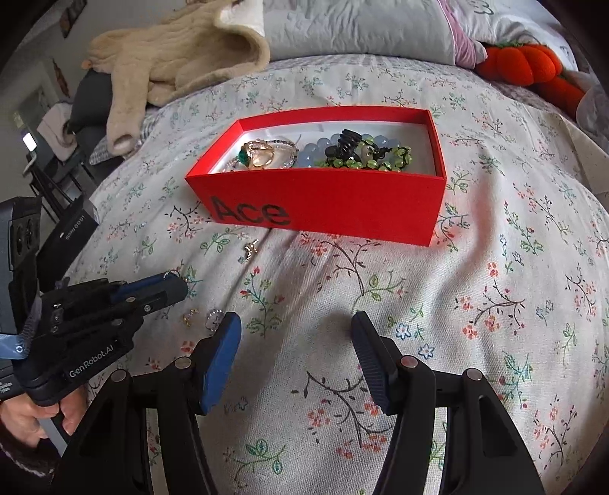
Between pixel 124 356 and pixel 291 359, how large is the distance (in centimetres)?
14.2

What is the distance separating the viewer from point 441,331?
0.108 m

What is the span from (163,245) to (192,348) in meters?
0.113

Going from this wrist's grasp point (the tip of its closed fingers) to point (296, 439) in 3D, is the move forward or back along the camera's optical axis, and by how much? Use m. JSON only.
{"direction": "back", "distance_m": 0.041}

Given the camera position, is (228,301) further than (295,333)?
Yes

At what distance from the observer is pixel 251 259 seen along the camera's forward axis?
17.3 cm

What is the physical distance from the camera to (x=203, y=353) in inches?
3.22

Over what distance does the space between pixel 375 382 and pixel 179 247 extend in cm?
19.3

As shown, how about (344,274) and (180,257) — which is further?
(180,257)

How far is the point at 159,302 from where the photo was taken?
0.141 meters

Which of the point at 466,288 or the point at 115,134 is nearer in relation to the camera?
the point at 466,288

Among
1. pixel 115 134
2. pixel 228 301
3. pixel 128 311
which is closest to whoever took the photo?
pixel 128 311

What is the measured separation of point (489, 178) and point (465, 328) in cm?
14.7

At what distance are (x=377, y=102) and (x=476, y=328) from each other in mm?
356

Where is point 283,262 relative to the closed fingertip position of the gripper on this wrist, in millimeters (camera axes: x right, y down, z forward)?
(-11, -33, 34)

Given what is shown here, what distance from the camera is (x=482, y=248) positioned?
0.122 m

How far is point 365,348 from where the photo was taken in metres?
0.092

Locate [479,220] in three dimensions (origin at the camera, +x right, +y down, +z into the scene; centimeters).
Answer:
(13.7, -2.8, 13.6)

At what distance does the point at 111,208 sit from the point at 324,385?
394 mm

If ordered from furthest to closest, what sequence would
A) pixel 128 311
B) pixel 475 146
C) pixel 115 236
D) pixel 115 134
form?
1. pixel 115 134
2. pixel 115 236
3. pixel 475 146
4. pixel 128 311

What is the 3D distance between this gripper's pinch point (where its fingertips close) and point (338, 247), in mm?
54

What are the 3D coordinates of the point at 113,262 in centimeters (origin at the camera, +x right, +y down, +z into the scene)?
(-20.7, 0.6, 20.4)

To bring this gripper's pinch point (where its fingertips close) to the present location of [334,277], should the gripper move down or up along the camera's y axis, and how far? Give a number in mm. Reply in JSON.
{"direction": "up", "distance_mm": 24}

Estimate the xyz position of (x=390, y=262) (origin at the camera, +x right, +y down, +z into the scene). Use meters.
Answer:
(0.057, 0.003, 0.136)

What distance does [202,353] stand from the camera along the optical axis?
0.082m

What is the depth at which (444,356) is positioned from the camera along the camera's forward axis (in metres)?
0.099

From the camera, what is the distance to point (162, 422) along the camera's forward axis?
4.6cm
